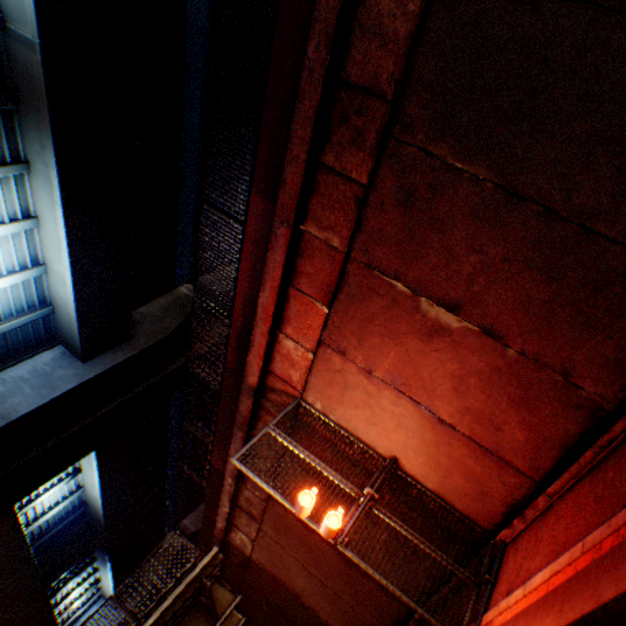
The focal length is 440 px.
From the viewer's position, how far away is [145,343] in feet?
60.1

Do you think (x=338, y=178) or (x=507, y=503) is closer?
(x=338, y=178)

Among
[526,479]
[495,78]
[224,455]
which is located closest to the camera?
[495,78]

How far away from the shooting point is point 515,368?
6443 millimetres

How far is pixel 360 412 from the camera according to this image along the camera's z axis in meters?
8.81

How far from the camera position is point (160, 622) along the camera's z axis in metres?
13.7

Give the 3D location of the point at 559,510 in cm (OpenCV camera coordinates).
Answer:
(377, 300, 632)

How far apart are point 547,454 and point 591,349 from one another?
206 cm

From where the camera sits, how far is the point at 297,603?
46.8ft

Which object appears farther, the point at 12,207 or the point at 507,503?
the point at 12,207

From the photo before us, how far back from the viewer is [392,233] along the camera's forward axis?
22.1ft

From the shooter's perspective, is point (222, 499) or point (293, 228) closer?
point (293, 228)

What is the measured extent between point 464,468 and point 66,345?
1527cm

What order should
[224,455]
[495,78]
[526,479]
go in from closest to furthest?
[495,78]
[526,479]
[224,455]

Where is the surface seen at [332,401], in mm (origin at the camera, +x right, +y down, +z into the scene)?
(458, 1853, 9144)

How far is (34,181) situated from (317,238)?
10201 millimetres

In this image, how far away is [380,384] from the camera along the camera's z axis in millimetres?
8189

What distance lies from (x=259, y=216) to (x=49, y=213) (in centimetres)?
857

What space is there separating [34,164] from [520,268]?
43.4ft

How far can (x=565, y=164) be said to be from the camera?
502cm

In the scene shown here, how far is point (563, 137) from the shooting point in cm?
492

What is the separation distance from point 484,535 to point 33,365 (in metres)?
15.8

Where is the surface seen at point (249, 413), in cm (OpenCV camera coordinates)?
(-149, 245, 1077)
